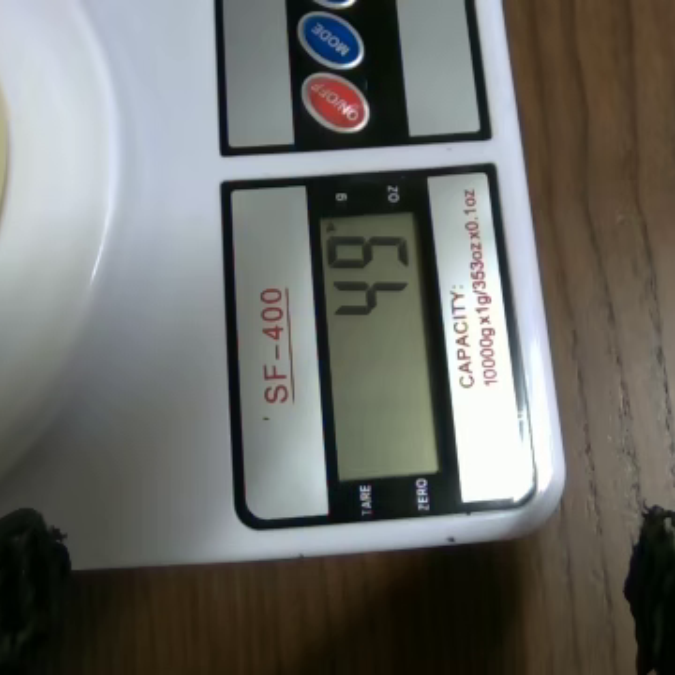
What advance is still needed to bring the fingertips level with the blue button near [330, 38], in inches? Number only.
2.9
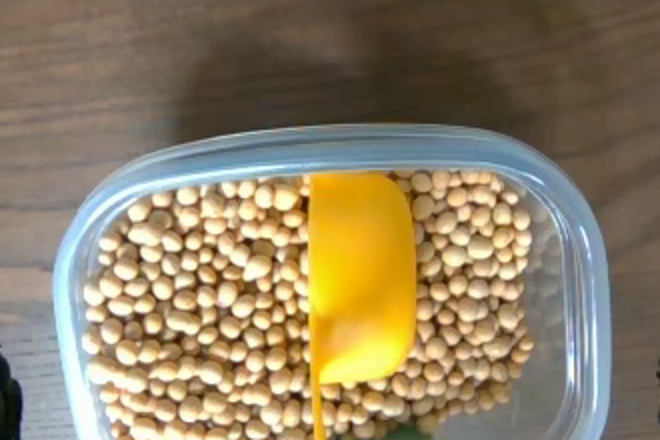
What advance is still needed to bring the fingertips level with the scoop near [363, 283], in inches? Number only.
3.4
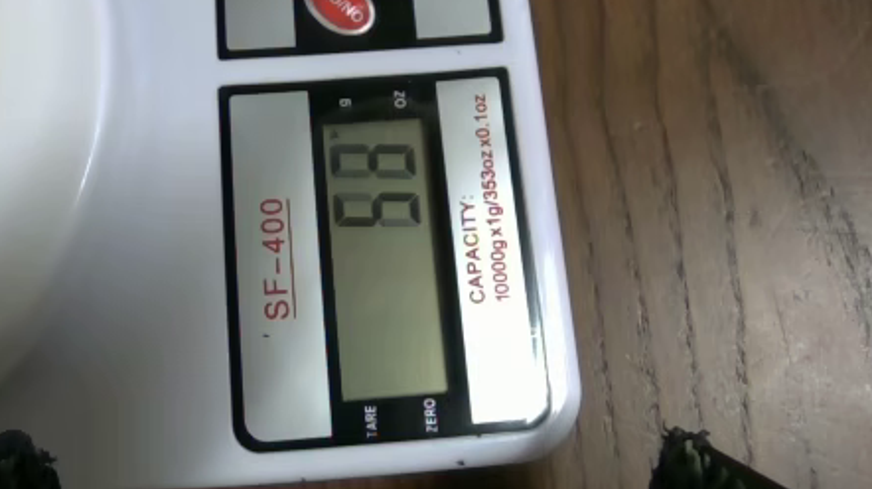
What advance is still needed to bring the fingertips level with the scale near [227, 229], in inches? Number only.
1.5
